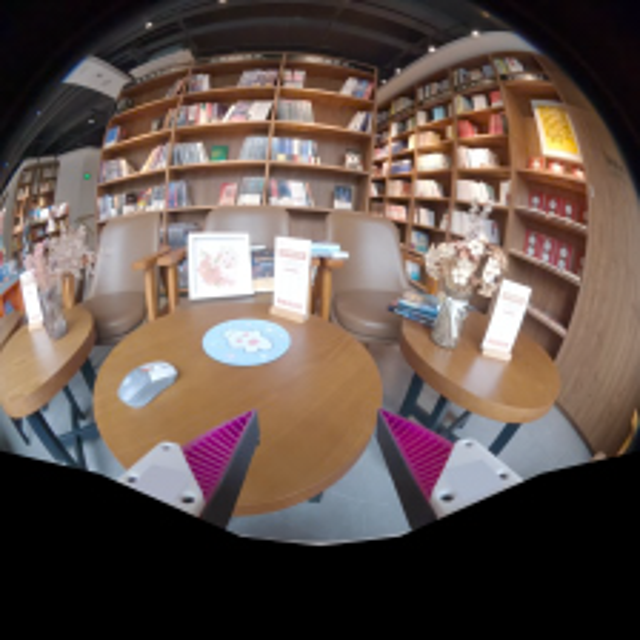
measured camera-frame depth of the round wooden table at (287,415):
36 cm
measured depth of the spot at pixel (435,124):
195 cm
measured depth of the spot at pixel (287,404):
38 cm
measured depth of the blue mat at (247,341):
54 cm
